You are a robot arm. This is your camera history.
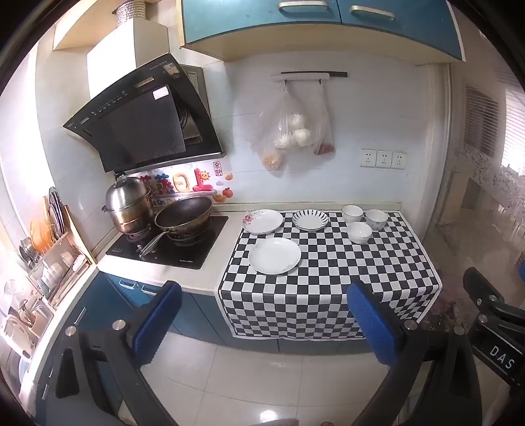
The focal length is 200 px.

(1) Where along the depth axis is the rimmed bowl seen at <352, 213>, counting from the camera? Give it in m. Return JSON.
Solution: {"result_m": 0.967}
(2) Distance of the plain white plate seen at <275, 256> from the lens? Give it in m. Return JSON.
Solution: {"result_m": 0.845}
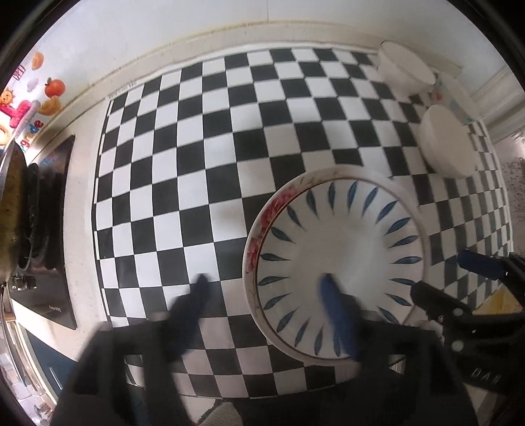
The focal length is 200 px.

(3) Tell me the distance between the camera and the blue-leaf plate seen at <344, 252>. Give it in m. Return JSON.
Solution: {"result_m": 0.215}
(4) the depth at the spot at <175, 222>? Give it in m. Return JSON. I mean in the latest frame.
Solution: {"result_m": 0.232}
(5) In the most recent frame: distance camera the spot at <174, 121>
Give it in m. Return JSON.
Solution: {"result_m": 0.250}
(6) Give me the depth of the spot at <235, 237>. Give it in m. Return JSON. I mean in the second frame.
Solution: {"result_m": 0.227}
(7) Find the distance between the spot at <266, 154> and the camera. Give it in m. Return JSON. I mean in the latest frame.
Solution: {"result_m": 0.240}
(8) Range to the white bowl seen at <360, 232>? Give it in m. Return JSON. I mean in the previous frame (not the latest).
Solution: {"result_m": 0.860}
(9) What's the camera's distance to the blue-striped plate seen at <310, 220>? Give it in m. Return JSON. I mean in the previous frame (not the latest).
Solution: {"result_m": 1.023}
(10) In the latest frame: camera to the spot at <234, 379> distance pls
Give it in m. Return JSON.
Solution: {"result_m": 0.206}
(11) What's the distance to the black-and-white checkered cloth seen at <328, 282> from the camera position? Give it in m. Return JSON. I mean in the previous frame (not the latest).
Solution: {"result_m": 0.696}
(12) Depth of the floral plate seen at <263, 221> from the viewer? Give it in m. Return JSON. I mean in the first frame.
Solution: {"result_m": 1.064}
